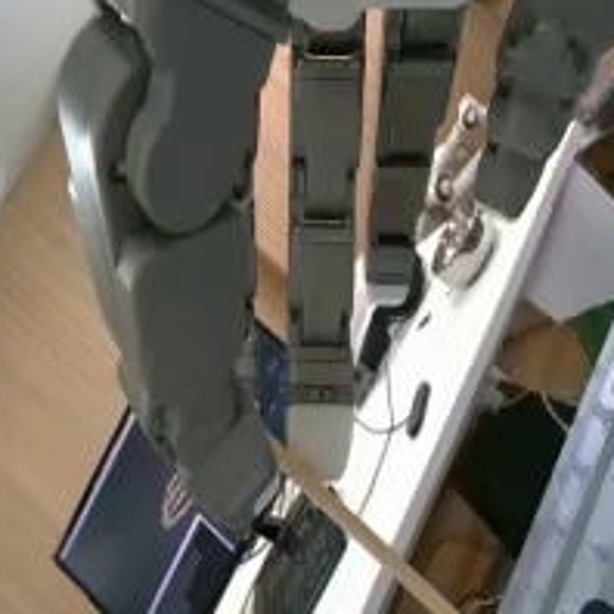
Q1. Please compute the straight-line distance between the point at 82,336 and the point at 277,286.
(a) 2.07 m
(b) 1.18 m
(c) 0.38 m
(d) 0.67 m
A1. b

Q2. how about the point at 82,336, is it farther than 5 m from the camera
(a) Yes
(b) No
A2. b

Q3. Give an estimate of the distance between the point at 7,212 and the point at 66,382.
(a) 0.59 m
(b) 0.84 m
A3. b

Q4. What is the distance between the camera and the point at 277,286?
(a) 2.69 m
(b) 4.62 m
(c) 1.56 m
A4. a

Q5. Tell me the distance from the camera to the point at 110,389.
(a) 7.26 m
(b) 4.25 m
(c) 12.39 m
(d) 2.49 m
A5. d

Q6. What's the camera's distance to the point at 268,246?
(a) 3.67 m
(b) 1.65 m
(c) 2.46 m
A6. c

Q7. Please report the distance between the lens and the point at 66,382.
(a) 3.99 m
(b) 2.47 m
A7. b

